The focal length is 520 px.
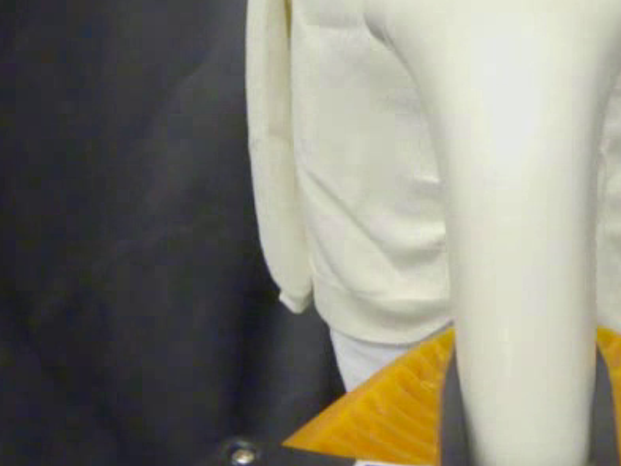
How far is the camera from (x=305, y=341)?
29.31 inches

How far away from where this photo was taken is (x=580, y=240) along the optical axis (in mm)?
104

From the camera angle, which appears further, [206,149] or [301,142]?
[206,149]

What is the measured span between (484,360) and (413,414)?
0.073ft

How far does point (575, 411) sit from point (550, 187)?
0.062 m

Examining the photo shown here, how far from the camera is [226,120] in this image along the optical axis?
0.561 m

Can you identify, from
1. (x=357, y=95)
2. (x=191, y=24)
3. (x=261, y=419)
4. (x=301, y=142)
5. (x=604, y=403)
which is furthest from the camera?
(x=261, y=419)

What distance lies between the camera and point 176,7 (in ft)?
1.628

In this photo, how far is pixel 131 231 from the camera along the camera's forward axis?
0.563 meters

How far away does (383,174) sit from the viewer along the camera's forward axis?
15.05 inches

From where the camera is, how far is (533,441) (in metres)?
0.106

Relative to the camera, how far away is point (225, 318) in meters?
0.651

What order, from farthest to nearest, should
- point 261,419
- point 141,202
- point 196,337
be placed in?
point 261,419
point 196,337
point 141,202

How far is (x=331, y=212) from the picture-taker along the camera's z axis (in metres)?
0.420

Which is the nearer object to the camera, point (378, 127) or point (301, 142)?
point (378, 127)

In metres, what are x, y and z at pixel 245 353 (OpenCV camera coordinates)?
(-0.100, 0.187, 0.697)

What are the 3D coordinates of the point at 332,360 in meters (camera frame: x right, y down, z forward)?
(0.019, 0.217, 0.763)

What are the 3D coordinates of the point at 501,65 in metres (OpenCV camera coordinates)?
(0.041, -0.043, 0.103)

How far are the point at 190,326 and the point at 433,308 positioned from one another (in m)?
0.338

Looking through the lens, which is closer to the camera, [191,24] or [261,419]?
[191,24]

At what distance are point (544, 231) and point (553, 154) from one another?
0.065 ft

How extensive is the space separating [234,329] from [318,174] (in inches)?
13.42

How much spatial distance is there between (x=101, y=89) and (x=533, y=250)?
50.3 centimetres
